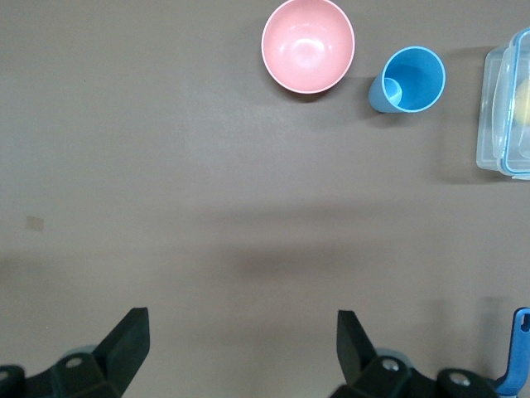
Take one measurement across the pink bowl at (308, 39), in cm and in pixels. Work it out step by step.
Physical size ≈ 13.4 cm
Edges: (262, 46), (354, 46)
Apparent size = 354 - 262 = 92 px
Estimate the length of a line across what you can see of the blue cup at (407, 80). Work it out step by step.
Physical size ≈ 9.5 cm
Edges: (407, 47), (407, 112)
Apparent size = 112 - 47 = 65 px
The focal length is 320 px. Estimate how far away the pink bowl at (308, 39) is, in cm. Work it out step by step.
Distance = focal length × physical size / apparent size = 320 × 13.4 / 92 = 46.6 cm
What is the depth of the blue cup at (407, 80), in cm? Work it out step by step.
Distance = focal length × physical size / apparent size = 320 × 9.5 / 65 = 46.8 cm
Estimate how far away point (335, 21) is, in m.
0.468
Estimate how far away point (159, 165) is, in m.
0.541
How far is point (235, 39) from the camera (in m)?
0.515
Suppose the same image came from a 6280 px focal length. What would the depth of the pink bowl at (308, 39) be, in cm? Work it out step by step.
Distance = focal length × physical size / apparent size = 6280 × 13.4 / 92 = 914.7 cm
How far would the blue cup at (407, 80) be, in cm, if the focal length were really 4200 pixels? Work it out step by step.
Distance = focal length × physical size / apparent size = 4200 × 9.5 / 65 = 613.8 cm
